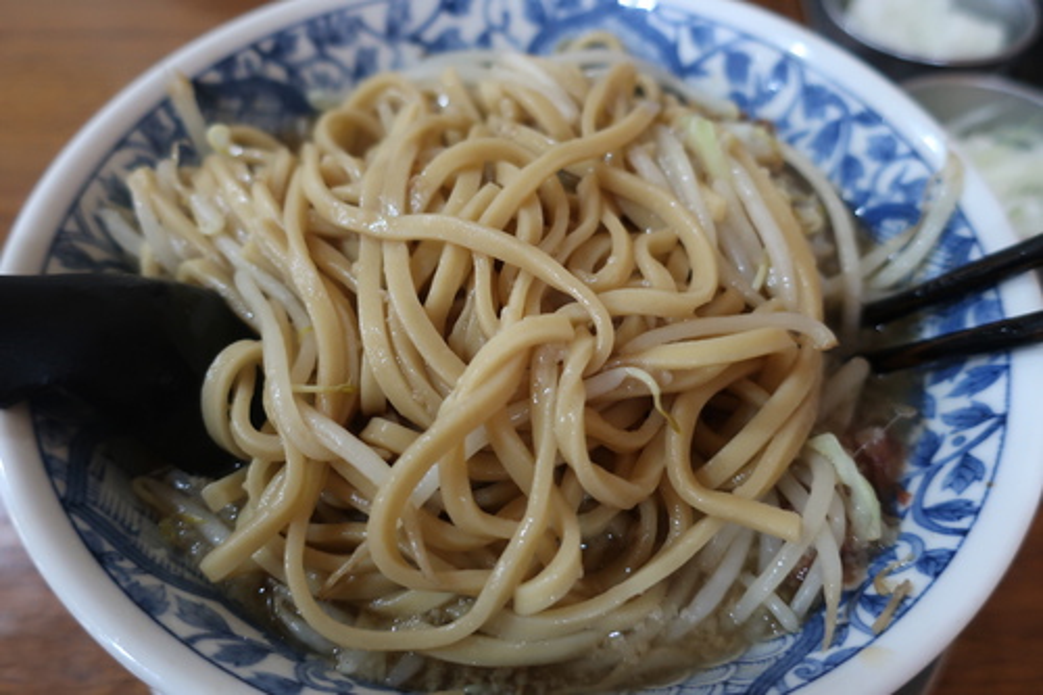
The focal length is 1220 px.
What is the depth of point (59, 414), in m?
0.228
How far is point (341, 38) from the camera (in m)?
0.312
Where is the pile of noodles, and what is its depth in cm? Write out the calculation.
Location: (520, 376)
Edges: (113, 213), (877, 533)
Span in pixels = √((877 - 113)² + (533 - 213)²) = 828 px
Actual span ≈ 16.0 cm
Depth = focal length · actual span / span in pixels = 1220 · 16.0 / 828 = 23.6 cm
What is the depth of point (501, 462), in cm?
22.7
